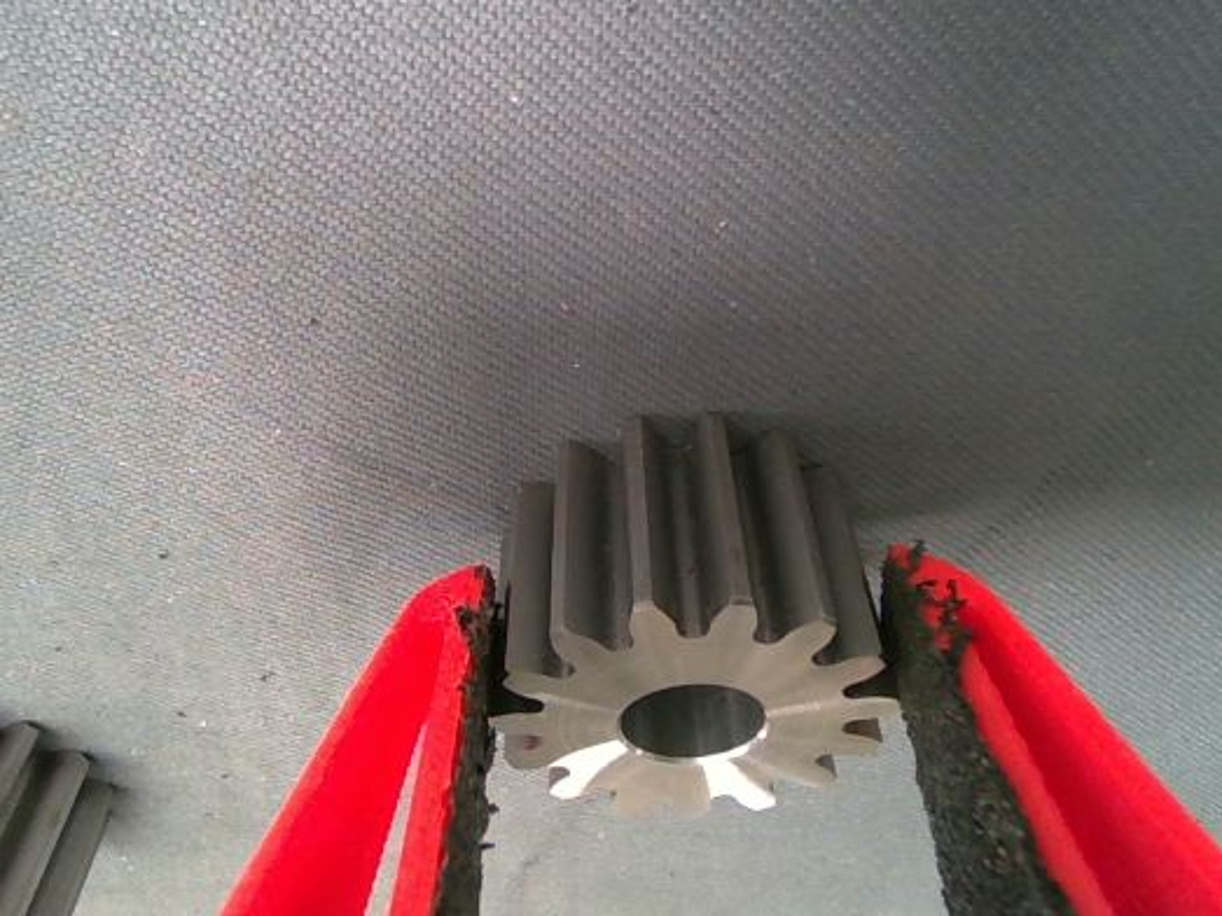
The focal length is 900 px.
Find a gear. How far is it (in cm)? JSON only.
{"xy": [695, 629], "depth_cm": 7.9}
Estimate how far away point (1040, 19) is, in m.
0.072
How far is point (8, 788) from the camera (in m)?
0.126
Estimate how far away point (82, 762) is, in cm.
13.6
